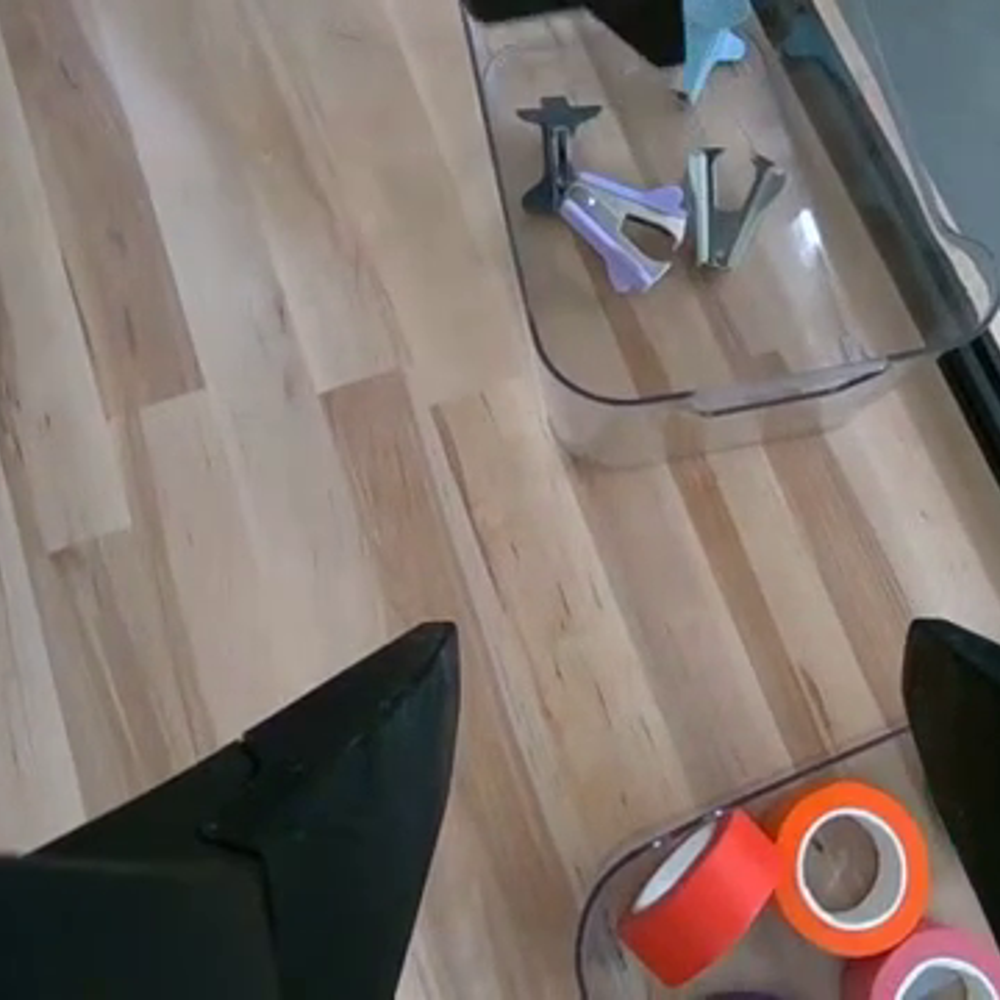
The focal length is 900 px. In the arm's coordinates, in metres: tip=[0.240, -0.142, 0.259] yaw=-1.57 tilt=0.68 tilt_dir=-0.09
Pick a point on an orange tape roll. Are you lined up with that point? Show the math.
Orange tape roll: at (709, 890)
Going straight down, the gripper lands at: (591, 752)
Error right in the picture: about 0.037 m
Error up in the picture: about -0.047 m
Picture right, in the arm's axes = (cos(yaw), sin(yaw)) = (cos(-1.57), sin(-1.57)) = (0.001, -1.000)
Picture up, in the arm's axes = (-sin(yaw), cos(yaw)) = (1.000, 0.001)
Move = error right * picture right + error up * picture up = 0.037 * (0.001, -1.000) + (-0.047) * (1.000, 0.001) = (-0.047, -0.037) m
New position = tip + move = (0.240, -0.142) + (-0.047, -0.037) = (0.193, -0.179) m
Length of the move = sqrt((-0.047)^2 + (-0.037)^2) = 0.060 m
Lined up (within 0.02 m)? 0.060 >= 0.02, so no
